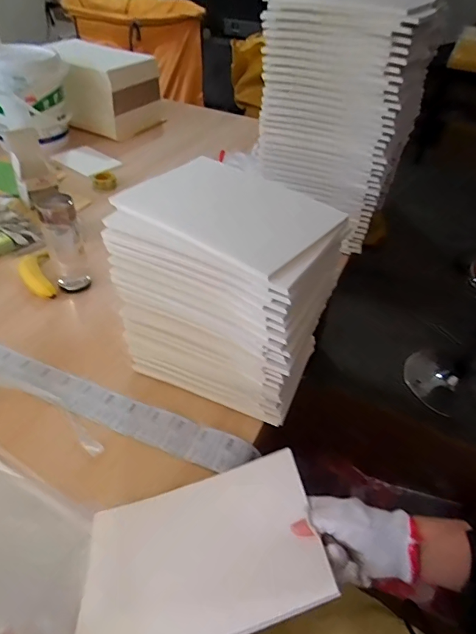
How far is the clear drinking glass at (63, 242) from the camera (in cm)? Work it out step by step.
Endpoints: (51, 194), (79, 291)
True span ≈ 19.4 cm
Apparent span = sqrt((79 - 51)^2 + (291 - 194)^2) = 101 px
Focal length ≈ 430 px
Depth = focal length * true span / apparent span = 430 * 19.4 / 101 = 82.6 cm
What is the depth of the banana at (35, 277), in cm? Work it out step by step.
Endpoints: (36, 251), (48, 299)
True span ≈ 9.8 cm
Apparent span = sqrt((48 - 36)^2 + (299 - 251)^2) = 49 px
Depth = focal length * true span / apparent span = 430 * 9.8 / 49 = 86.0 cm
